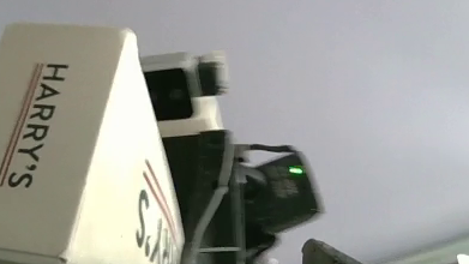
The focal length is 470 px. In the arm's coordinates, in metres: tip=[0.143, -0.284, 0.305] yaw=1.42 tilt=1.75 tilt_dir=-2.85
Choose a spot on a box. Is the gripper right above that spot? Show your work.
Box: at (58, 202)
Spot straight below the gripper: left of the image
Gap right in the image ≈ -0.047 m, after correcting for the viewing angle (in raw pixels, the point is right of the landing spot)
Gap up in the image ≈ -0.060 m
Image right, in the arm's axes = (cos(yaw), sin(yaw)) = (cos(1.42), sin(1.42)) = (0.150, 0.989)
Image up, in the arm's axes = (-sin(yaw), cos(yaw)) = (-0.989, 0.150)
Move = gap right × image right + gap up × image up = -0.047 × (0.150, 0.989) + (-0.060) × (-0.989, 0.150) = (0.052, -0.055) m
New position = tip + move = (0.143, -0.284) + (0.052, -0.055) = (0.195, -0.339) m
Length of the move = √(0.052² + (-0.055)²) = 0.076 m
Lined up (within 0.02 m)? 0.076 ≥ 0.02, so no
